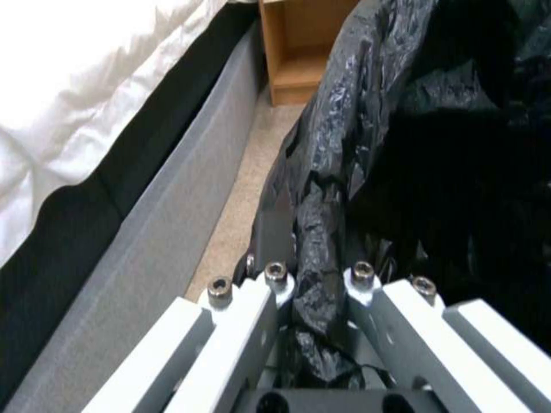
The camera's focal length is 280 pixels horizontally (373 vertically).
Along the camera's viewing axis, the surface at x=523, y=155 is 0.183 m out.
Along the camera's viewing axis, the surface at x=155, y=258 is 0.520 m out.
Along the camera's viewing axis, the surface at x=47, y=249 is 0.357 m out.
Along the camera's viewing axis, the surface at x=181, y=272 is 0.590 m out.
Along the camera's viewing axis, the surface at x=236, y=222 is 0.721 m out.
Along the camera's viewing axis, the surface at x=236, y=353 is 0.069 m out.
